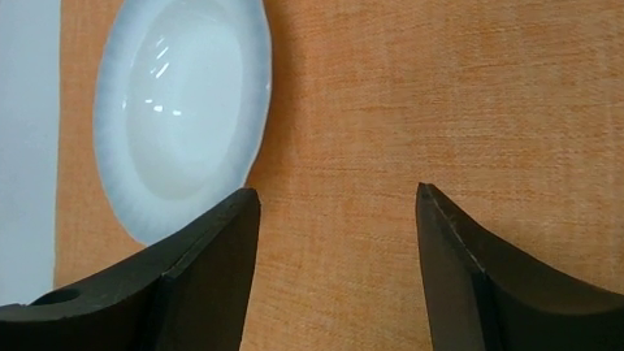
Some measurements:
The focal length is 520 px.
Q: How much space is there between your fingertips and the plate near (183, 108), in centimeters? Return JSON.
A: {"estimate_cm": 20.9}
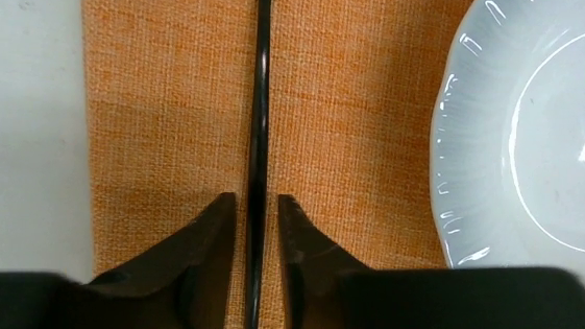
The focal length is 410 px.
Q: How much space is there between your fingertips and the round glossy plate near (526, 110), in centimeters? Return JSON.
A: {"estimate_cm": 10.3}
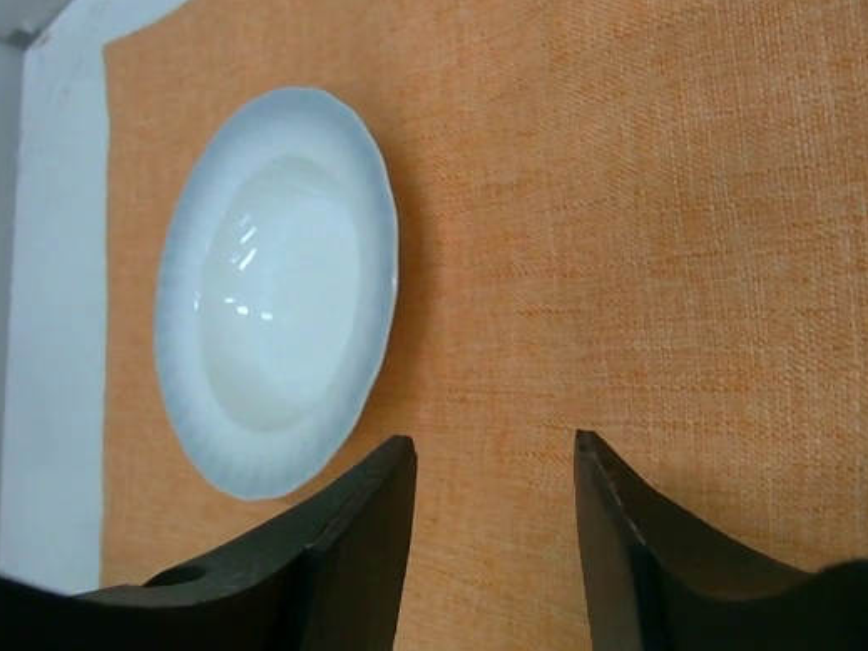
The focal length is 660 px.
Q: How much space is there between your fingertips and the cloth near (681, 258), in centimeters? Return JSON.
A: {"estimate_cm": 9.0}
